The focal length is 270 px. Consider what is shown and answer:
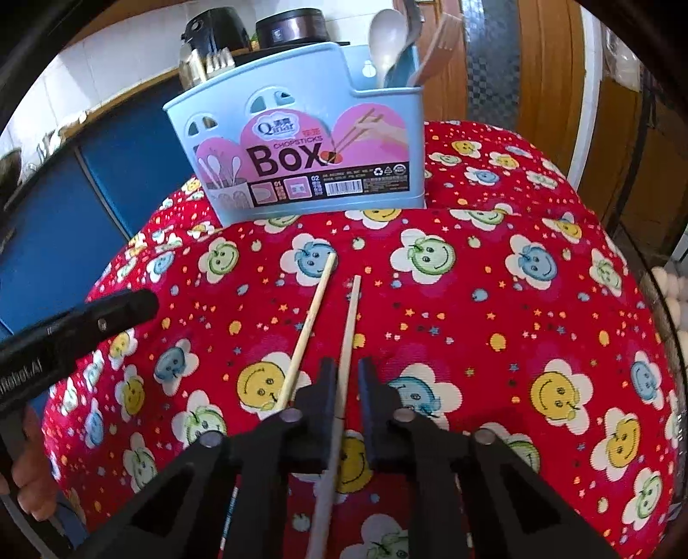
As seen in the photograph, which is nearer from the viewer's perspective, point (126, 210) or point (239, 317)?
point (239, 317)

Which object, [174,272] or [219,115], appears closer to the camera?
[219,115]

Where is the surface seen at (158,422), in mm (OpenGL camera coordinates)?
(-111, -74, -116)

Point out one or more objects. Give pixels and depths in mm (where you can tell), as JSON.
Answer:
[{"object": "white spoon", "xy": [387, 38]}, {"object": "red smiley-patterned cloth", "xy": [494, 301], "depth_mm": 129}]

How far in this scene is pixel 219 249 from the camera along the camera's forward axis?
7.36 inches

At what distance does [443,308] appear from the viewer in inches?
5.26

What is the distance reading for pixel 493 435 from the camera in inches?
2.53

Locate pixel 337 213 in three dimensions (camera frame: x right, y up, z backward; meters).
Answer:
(-0.005, 0.062, -0.183)

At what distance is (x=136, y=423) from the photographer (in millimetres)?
116

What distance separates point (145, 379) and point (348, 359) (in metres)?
0.139

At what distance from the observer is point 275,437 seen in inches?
2.68

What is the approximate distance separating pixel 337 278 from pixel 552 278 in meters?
0.138

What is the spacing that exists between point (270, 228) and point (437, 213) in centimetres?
12.2

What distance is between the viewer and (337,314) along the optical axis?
14.5 cm

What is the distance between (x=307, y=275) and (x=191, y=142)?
14.4 centimetres

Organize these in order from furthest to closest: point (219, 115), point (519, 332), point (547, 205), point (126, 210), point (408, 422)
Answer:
point (126, 210)
point (547, 205)
point (219, 115)
point (519, 332)
point (408, 422)

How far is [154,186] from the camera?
475 millimetres

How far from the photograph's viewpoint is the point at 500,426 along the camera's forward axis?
90 millimetres
